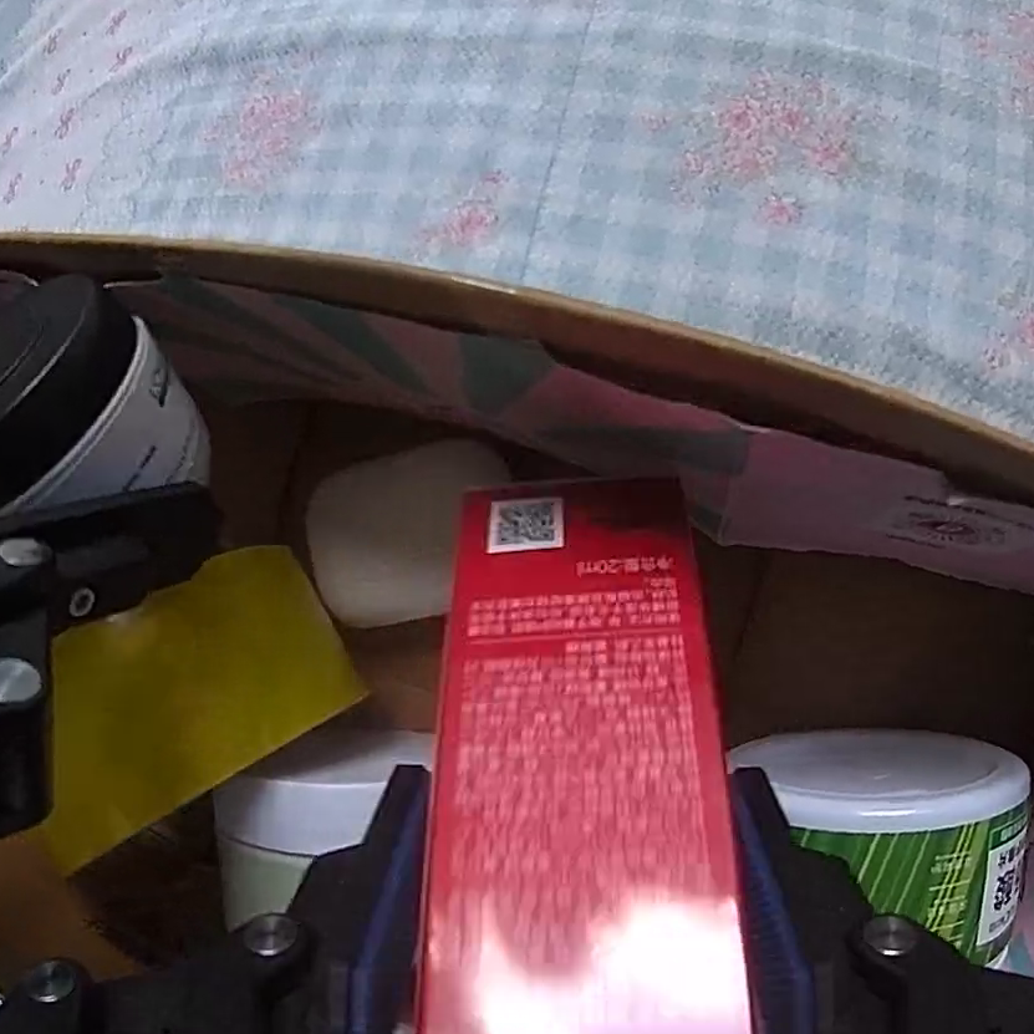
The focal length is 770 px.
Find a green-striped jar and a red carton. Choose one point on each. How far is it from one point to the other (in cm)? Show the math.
Green-striped jar: at (907, 833), depth ~ 11.5 cm
Red carton: at (584, 783), depth ~ 9.1 cm
Gap across the image ~ 5.7 cm
Depth gap = 11.5 - 9.1 = 2.4 cm
Straight-line distance = sqrt(gap across the image**2 + depth gap**2) = sqrt(5.7**2 + 2.4**2) = 6.2 cm
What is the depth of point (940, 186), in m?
0.168
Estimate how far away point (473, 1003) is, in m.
0.077
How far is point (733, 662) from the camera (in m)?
0.180
